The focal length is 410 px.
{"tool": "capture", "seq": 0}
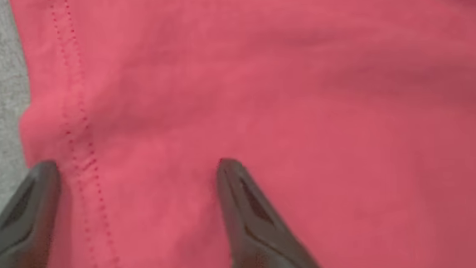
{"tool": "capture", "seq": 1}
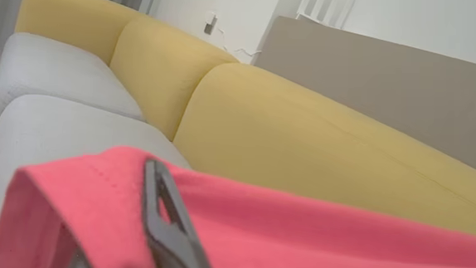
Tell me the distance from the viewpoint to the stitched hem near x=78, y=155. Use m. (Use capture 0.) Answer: 0.097 m
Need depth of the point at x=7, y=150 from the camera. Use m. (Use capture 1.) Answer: 0.872 m
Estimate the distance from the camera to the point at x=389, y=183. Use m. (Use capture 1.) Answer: 0.831 m
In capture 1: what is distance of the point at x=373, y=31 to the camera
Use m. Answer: 1.764 m
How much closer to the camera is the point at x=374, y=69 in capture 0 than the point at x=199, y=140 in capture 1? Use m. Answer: 1.277 m
